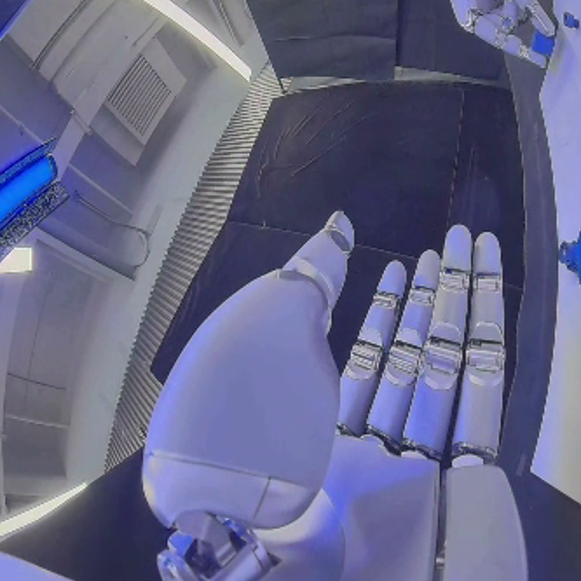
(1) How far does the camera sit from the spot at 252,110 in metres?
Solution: 1.530 m
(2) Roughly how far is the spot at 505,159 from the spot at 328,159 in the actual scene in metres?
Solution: 0.717 m
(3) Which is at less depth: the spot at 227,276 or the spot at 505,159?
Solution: the spot at 505,159
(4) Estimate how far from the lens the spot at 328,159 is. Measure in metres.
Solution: 0.983 m
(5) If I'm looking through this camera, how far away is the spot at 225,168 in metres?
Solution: 1.445 m
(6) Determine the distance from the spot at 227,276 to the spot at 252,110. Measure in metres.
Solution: 1.080 m
